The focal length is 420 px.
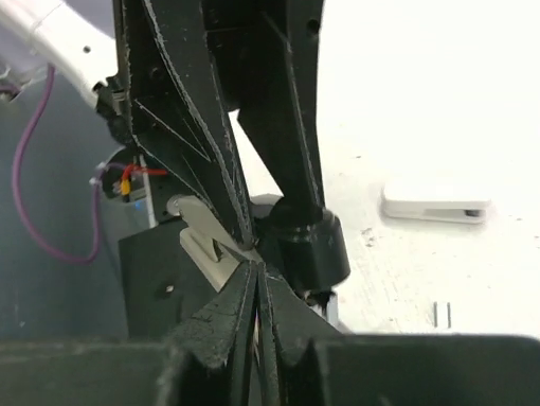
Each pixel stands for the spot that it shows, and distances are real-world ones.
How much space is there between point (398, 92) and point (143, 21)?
1.448 ft

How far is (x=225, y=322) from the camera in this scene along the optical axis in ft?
0.286

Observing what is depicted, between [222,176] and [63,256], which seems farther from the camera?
[63,256]

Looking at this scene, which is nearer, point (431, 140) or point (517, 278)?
point (517, 278)

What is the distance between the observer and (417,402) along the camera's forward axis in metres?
0.030

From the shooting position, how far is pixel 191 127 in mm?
181

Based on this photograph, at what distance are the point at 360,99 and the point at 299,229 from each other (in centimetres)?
42.9

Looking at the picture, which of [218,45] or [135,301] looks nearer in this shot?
[218,45]

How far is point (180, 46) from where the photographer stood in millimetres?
145

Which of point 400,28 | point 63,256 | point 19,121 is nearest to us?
point 63,256

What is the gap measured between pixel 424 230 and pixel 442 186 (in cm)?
5.5

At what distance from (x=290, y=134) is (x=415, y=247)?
0.309m

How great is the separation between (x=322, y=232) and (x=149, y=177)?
0.434 m

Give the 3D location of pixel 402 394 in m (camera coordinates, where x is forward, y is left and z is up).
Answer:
(0.030, -0.010, -0.014)

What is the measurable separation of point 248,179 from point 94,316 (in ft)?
0.802

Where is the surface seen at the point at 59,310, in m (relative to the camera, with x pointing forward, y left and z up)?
(0.492, 0.254, -0.129)

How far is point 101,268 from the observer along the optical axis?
0.508 metres

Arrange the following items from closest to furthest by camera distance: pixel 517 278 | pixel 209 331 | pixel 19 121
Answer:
1. pixel 209 331
2. pixel 517 278
3. pixel 19 121

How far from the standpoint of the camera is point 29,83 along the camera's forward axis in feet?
2.321

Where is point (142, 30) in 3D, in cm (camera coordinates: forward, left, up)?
(15.9, 4.8, 6.5)

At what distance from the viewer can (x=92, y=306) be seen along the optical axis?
0.485 metres

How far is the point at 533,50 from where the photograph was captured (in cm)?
52.4

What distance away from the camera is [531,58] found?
51.9 centimetres
